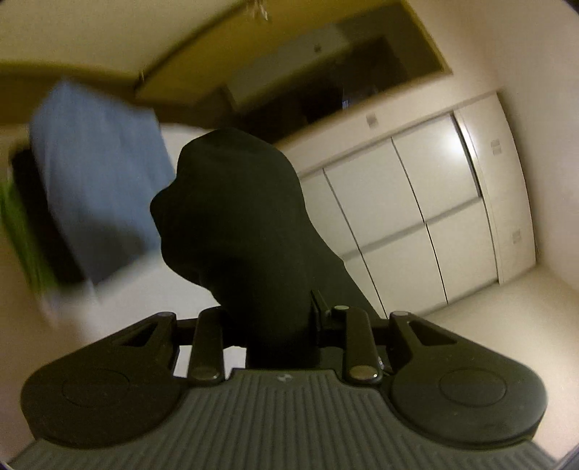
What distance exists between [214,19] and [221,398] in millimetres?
1822

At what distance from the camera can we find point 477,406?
0.130ft

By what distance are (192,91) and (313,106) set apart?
1.721m

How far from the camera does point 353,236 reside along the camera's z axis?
92.27 inches

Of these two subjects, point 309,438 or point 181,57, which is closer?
point 309,438

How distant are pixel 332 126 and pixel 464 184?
1.349 meters

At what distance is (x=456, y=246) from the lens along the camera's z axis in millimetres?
2206

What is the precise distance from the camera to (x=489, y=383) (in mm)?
45

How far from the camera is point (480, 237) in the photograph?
2.150 m

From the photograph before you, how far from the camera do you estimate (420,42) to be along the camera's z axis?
220.7cm

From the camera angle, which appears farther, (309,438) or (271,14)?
(271,14)

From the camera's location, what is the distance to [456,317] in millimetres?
2228

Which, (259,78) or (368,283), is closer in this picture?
(368,283)

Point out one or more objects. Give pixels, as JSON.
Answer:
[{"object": "blurred blue cloth", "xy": [101, 174]}]

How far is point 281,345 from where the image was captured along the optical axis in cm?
10.1

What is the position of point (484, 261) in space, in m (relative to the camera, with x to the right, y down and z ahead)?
(2.055, 0.279, 2.202)

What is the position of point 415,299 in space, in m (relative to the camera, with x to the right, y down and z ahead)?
(1.299, 0.632, 2.364)

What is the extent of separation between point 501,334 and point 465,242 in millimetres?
968
